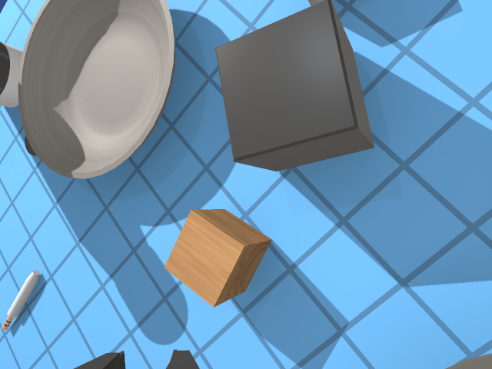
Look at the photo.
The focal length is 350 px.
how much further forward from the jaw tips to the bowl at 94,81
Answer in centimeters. roughly 13.1 cm
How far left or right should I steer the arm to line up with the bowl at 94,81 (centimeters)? left: 6.3 cm
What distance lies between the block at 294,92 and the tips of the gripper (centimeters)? roughly 9.0 cm
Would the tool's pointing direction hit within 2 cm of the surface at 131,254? no
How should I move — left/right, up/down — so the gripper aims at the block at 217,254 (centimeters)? right: 1.5 cm, up: 1.3 cm
